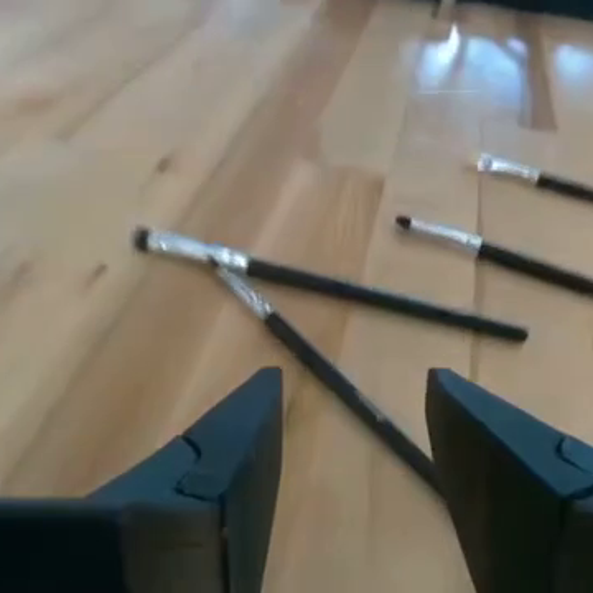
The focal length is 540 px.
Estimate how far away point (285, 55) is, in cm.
35.2
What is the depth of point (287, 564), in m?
0.13
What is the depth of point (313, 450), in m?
0.16
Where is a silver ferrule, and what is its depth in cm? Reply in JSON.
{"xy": [168, 244], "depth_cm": 21.2}
